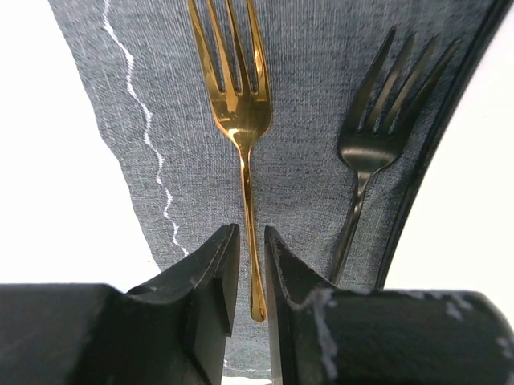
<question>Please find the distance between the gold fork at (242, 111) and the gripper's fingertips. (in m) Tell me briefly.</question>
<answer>0.056 meters from the fingertips.</answer>
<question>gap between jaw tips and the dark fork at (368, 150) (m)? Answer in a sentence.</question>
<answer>The dark fork at (368, 150) is 0.063 meters away.</answer>
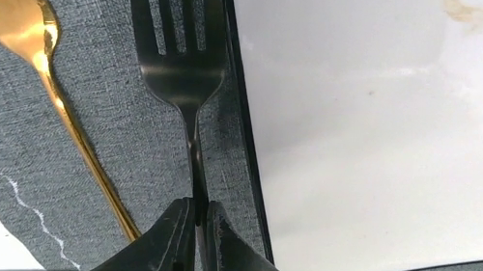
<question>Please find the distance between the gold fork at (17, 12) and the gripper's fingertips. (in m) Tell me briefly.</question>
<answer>0.092 meters from the fingertips.</answer>
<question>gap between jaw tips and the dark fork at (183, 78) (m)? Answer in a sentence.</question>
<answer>The dark fork at (183, 78) is 0.055 meters away.</answer>
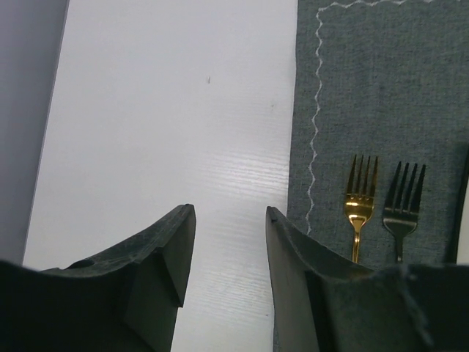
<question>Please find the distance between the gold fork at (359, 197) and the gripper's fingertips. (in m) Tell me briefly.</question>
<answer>0.145 meters from the fingertips.</answer>
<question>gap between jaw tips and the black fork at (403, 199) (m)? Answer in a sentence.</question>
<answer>The black fork at (403, 199) is 0.166 meters away.</answer>
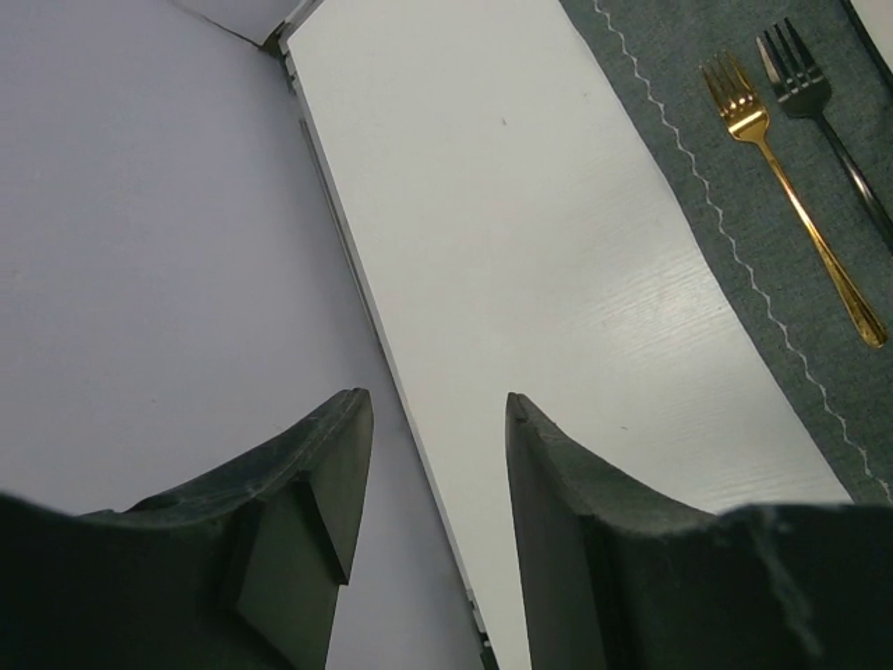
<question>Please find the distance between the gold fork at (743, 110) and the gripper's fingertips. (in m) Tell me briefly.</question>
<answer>0.339 meters from the fingertips.</answer>
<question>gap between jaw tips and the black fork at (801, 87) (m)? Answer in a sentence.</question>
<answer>The black fork at (801, 87) is 0.344 meters away.</answer>
